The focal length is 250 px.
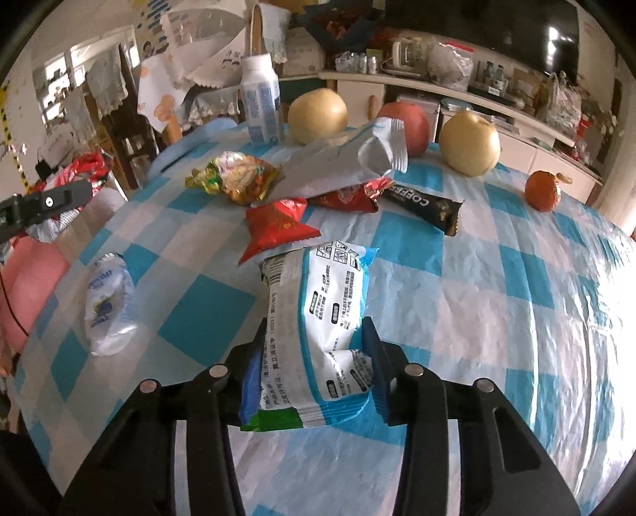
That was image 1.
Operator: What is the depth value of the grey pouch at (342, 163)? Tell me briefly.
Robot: The grey pouch at (342, 163) sits about 0.172 m away.
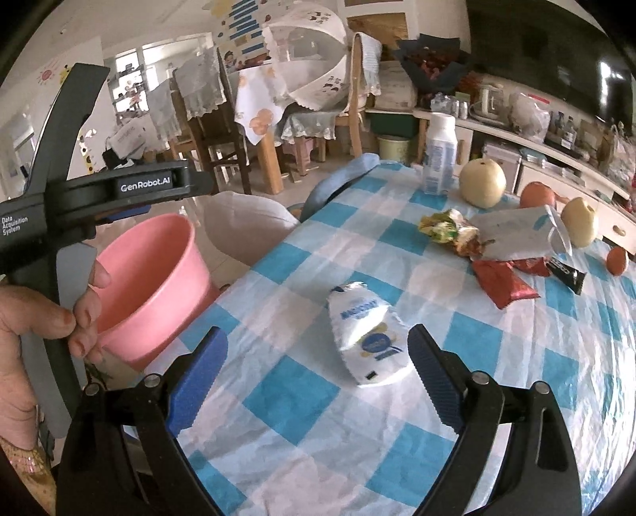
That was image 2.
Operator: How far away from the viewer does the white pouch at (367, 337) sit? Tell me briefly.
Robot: Estimated at 0.181 m.
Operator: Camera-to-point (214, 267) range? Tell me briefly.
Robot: Somewhere near 1.000 m.
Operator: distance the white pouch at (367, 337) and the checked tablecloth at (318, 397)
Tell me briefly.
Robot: Just about 0.060 m.
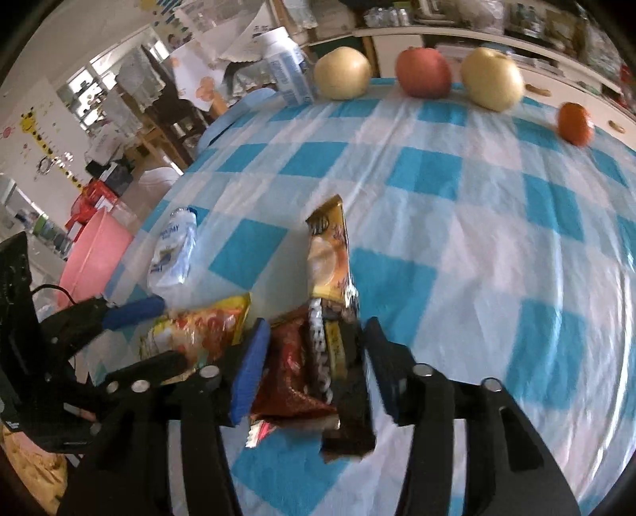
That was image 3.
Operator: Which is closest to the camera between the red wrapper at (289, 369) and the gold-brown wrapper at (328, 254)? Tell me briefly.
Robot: Closer: the red wrapper
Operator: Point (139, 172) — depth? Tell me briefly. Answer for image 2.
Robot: Looks like 0.092 m.
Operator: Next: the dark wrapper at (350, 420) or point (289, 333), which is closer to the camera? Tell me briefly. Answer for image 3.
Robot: Pretty sure it's the dark wrapper at (350, 420).
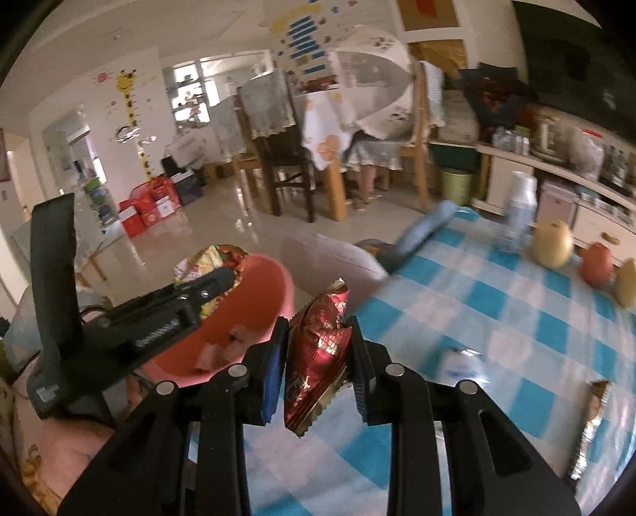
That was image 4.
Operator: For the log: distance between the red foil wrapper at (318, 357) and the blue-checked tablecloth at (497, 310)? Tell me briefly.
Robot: Somewhere around 0.276 m.
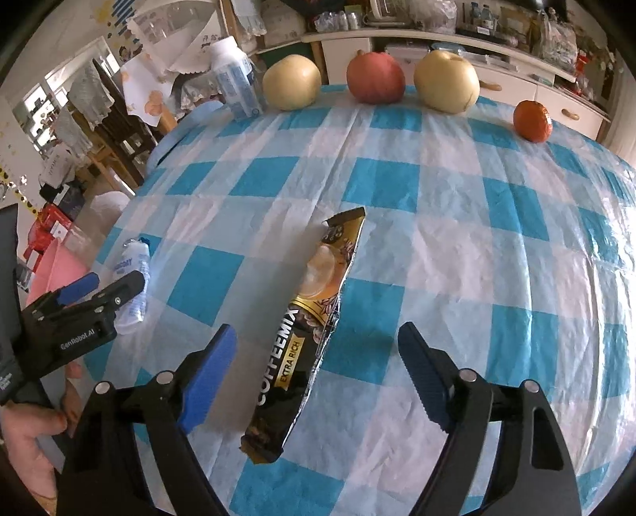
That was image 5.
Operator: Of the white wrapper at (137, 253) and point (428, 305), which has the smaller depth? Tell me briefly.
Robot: Point (428, 305) is closer to the camera.
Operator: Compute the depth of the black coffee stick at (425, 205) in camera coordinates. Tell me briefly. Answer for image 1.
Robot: It's about 0.186 m away.
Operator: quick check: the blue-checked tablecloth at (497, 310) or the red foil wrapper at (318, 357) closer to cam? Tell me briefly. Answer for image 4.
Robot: The nearer one is the red foil wrapper.
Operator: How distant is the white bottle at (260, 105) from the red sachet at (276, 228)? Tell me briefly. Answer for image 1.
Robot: They're about 0.229 m apart.
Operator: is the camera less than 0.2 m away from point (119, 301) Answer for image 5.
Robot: Yes.
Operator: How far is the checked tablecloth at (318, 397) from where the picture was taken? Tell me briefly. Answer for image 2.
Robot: I'd estimate 0.163 m.
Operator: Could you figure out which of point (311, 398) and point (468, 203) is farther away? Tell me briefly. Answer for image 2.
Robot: That would be point (468, 203).
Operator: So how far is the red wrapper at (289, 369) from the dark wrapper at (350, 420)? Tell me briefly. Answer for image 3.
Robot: 0.037 m
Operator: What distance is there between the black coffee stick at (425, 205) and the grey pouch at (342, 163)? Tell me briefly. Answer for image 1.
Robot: I'd say 0.077 m.
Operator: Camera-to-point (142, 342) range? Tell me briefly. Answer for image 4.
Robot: The depth is 0.090 m.
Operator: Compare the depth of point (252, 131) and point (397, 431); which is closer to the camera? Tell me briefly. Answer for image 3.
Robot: That's point (397, 431).
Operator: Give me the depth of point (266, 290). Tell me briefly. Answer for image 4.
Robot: 0.353 m or so.
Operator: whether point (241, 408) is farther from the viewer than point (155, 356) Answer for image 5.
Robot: No.
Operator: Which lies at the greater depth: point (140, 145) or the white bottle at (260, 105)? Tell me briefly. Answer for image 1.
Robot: Point (140, 145) is deeper.
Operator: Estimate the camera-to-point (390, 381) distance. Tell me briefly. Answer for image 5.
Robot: The depth is 0.111 m.
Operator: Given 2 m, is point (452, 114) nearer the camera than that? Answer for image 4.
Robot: Yes.
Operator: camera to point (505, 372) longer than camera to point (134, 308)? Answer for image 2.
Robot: No.
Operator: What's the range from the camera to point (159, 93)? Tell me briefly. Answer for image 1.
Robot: Depth: 0.794 m.
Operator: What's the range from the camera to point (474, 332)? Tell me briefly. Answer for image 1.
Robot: 0.127 m.
